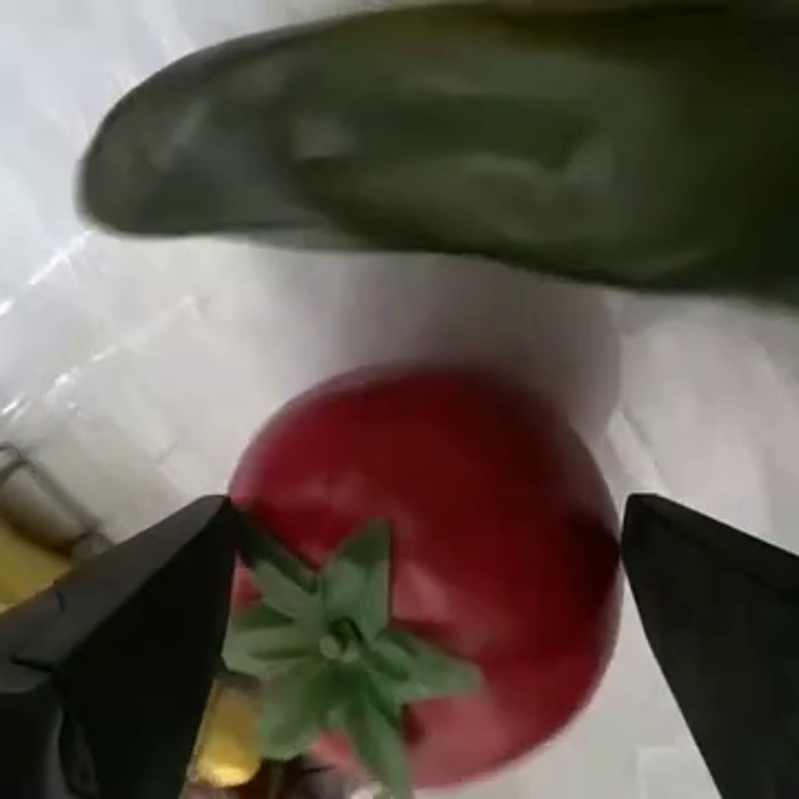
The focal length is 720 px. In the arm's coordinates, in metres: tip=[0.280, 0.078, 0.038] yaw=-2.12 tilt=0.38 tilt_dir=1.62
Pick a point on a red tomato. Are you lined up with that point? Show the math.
Red tomato: at (433, 558)
Going straight down, the gripper lands at: (429, 531)
Offset right in the image: about 0.003 m
Offset up in the image: about 0.008 m, after correcting for the viewing angle (in raw pixels, the point is below the landing spot)
Image right, in the arm's axes = (cos(yaw), sin(yaw)) = (cos(-2.12), sin(-2.12)) = (-0.522, -0.853)
Image up, in the arm's axes = (-sin(yaw), cos(yaw)) = (0.853, -0.522)
Move = offset right * image right + offset up * image up = 0.003 * (-0.522, -0.853) + 0.008 * (0.853, -0.522) = (0.005, -0.007) m
New position = tip + move = (0.280, 0.078) + (0.005, -0.007) = (0.285, 0.071) m
Length of the move = sqrt(0.005^2 + (-0.007)^2) = 0.009 m
Lined up (within 0.02 m)? 0.009 < 0.02, so yes
